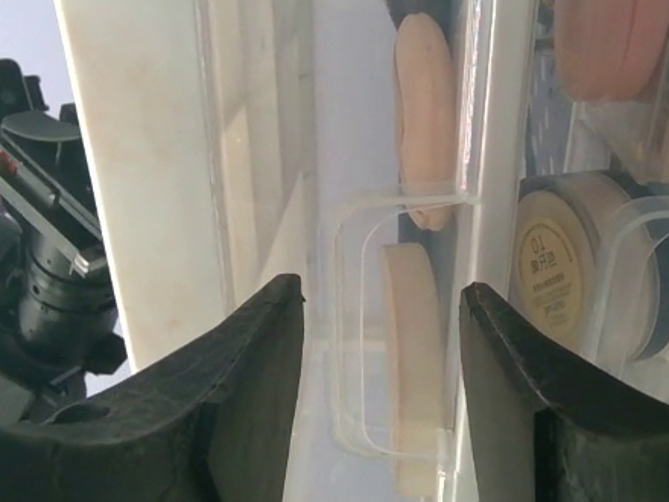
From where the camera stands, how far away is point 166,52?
13.8 centimetres

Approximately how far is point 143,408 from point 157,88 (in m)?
0.08

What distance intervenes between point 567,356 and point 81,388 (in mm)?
391

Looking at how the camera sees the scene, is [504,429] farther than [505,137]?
No

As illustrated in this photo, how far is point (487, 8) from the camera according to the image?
127 mm

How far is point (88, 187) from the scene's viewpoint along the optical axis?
336 mm

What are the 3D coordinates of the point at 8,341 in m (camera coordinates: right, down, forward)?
(-0.184, 0.051, 0.392)

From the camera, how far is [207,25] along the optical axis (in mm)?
137

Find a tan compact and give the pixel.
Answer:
(554, 268)

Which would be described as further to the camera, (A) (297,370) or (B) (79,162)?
(B) (79,162)

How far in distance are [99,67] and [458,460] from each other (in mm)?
140

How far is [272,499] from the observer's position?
115 mm

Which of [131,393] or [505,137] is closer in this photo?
[131,393]

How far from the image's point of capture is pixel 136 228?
6.22 inches

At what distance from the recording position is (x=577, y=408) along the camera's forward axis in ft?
0.25

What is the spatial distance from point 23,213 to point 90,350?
0.323ft

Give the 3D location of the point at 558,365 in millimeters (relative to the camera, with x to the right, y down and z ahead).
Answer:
(32, 16, 91)

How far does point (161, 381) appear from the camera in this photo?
90mm
